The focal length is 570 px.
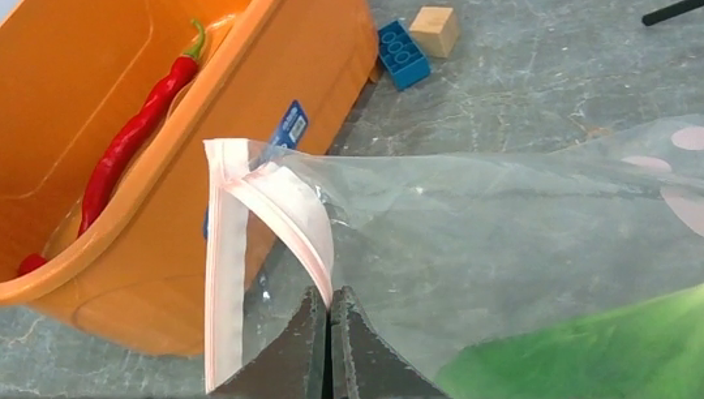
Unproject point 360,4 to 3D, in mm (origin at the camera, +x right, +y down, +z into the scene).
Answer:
(6, -154, 458)

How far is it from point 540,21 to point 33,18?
43.0cm

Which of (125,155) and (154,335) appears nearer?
(154,335)

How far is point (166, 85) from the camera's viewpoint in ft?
1.82

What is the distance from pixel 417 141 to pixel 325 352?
366 mm

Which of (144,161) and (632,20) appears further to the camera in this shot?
(632,20)

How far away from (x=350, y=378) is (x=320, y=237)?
0.06 metres

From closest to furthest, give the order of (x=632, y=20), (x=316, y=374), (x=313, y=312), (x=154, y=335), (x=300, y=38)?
(x=316, y=374) < (x=313, y=312) < (x=154, y=335) < (x=300, y=38) < (x=632, y=20)

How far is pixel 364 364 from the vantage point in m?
0.09

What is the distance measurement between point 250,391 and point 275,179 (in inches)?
3.44

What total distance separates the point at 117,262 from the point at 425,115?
0.27m

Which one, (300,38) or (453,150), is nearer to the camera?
(300,38)

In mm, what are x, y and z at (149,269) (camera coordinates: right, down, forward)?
(-117, 40, 320)

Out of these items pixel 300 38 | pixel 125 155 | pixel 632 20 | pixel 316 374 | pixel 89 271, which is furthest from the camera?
pixel 125 155

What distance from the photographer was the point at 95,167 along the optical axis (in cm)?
52.7

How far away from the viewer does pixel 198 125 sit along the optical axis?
32.1cm

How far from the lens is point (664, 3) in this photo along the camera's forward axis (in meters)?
0.45

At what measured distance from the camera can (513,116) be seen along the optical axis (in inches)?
17.18

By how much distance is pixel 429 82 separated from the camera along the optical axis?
0.49m

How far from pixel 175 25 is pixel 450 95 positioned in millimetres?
308

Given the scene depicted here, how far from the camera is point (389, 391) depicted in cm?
7.9

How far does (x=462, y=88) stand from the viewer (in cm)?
47.1

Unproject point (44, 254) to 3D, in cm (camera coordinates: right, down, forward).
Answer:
(-28.3, 5.1, 50.7)
